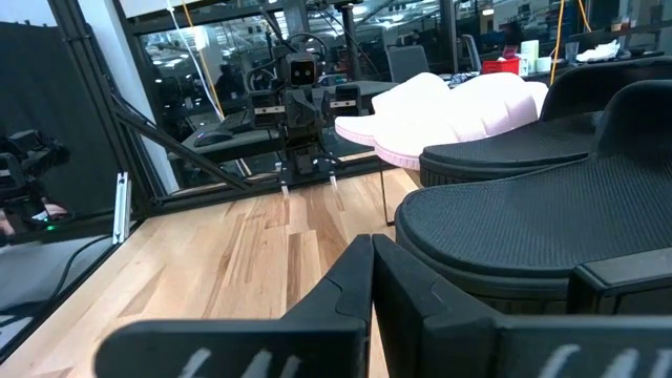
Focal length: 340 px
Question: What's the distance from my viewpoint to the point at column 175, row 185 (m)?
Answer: About 0.841 metres.

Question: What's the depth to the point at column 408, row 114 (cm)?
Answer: Its depth is about 30.2 centimetres.

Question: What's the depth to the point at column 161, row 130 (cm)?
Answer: Its depth is about 70.3 centimetres.

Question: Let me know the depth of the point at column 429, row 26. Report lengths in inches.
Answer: I'd estimate 146.7 inches.

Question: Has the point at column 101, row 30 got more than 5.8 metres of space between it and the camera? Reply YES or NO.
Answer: NO

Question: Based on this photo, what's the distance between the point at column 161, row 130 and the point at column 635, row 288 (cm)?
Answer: I'd say 78.0 centimetres.

